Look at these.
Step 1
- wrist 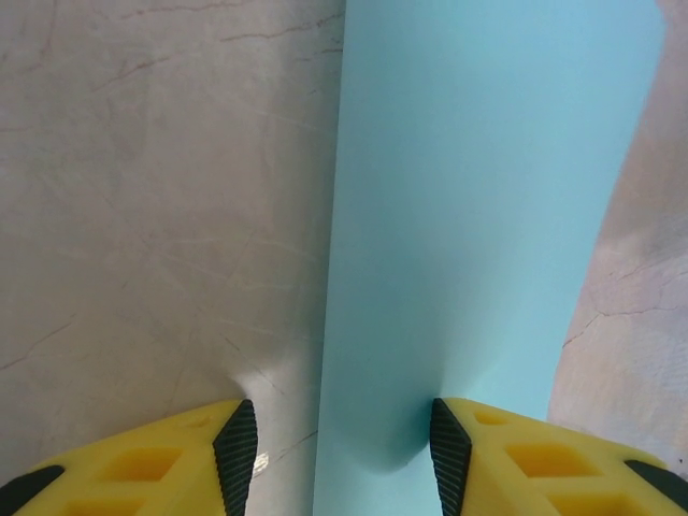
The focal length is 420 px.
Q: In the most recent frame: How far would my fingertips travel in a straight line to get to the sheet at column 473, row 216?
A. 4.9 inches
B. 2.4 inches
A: B.
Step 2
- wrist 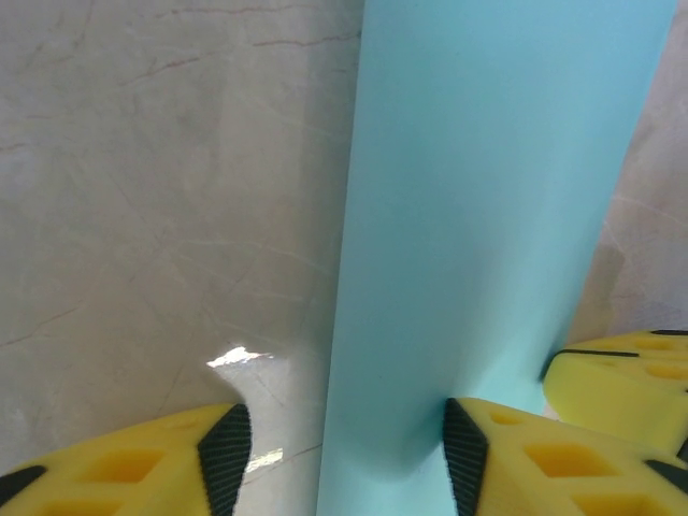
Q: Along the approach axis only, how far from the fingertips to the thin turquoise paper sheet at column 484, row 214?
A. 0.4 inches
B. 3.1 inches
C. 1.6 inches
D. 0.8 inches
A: D.
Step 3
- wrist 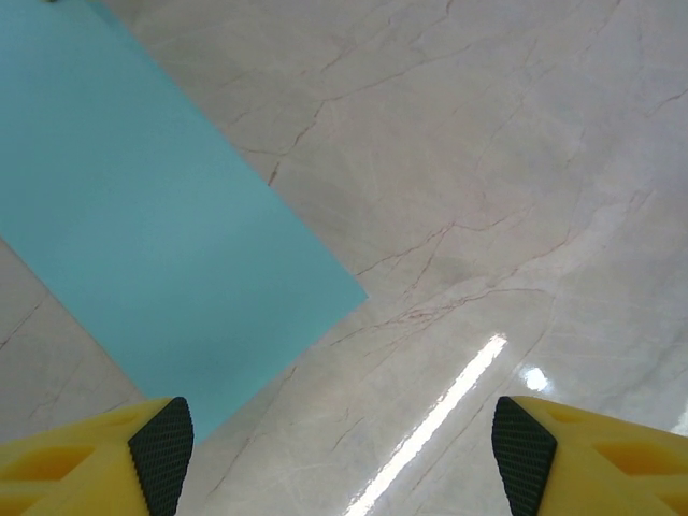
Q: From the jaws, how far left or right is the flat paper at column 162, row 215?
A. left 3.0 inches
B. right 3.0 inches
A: A.
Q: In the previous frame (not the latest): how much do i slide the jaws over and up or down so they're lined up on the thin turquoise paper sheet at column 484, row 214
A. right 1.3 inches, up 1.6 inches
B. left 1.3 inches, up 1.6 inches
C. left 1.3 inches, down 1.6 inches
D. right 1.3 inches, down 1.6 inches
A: A.
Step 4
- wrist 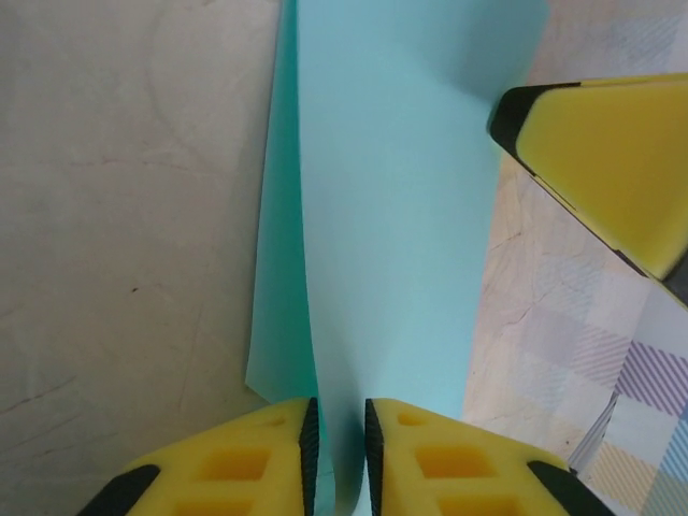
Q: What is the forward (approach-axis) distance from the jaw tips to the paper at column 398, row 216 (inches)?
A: 1.3 inches.
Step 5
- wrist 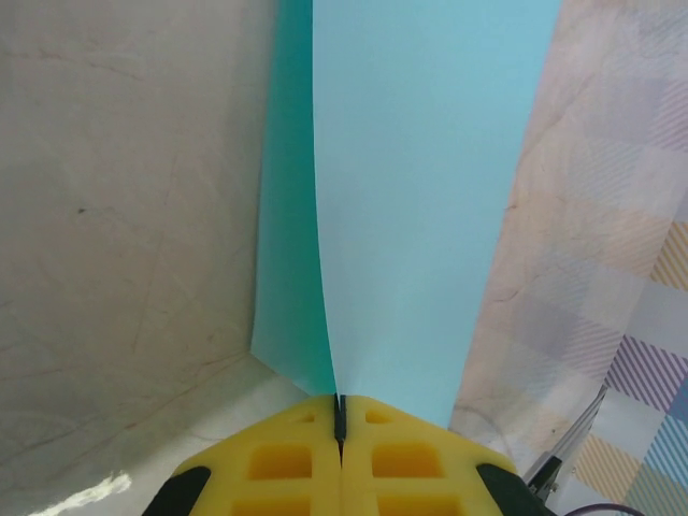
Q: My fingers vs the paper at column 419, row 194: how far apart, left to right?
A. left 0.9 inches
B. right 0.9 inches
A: B.
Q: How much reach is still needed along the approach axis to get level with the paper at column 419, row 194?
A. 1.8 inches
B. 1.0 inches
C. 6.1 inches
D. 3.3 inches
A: A.
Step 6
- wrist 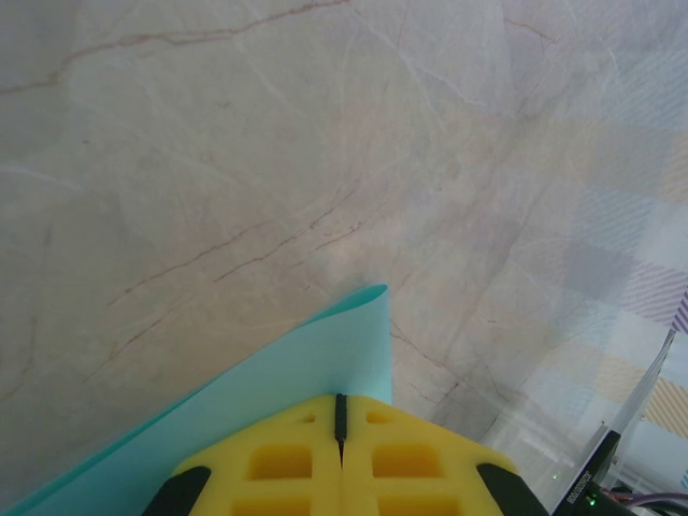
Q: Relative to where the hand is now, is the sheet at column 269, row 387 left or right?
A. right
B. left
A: B.
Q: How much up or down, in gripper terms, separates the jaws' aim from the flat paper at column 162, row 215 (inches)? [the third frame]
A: Up 0.4 inches.
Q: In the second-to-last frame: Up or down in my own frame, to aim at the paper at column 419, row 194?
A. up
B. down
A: A.
